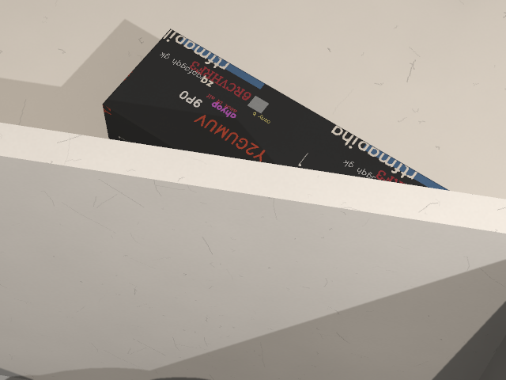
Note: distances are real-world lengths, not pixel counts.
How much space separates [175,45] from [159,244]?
0.169 metres

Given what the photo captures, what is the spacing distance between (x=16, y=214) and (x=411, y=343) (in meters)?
0.116

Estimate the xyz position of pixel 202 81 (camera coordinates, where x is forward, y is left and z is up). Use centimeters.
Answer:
(42.8, 1.9, 4.2)

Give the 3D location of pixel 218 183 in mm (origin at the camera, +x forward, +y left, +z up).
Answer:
(252, 8, 2)

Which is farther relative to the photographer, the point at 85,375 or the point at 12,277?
the point at 85,375

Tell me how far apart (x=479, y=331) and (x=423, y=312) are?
18mm

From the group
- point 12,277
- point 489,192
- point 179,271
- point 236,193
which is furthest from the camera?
point 489,192

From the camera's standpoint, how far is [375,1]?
0.492 m

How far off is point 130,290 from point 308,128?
0.428 feet

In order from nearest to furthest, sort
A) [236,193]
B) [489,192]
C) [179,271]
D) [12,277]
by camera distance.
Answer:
[236,193] < [179,271] < [12,277] < [489,192]

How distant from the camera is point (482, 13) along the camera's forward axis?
490 millimetres

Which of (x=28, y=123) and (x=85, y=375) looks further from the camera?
(x=28, y=123)

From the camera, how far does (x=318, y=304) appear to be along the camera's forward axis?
0.299 m

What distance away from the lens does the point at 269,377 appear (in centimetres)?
35.7

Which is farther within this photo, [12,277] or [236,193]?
[12,277]

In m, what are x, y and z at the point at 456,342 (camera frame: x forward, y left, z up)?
(0.306, -0.057, -0.042)

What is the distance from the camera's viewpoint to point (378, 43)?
1.579 feet

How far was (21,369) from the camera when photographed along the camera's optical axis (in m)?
0.393

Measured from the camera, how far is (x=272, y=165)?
0.255 metres

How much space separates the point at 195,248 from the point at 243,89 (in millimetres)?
155

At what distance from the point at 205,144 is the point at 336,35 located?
0.101 meters

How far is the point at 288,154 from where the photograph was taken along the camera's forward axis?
41.3 centimetres

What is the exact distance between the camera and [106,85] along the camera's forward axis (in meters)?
0.469
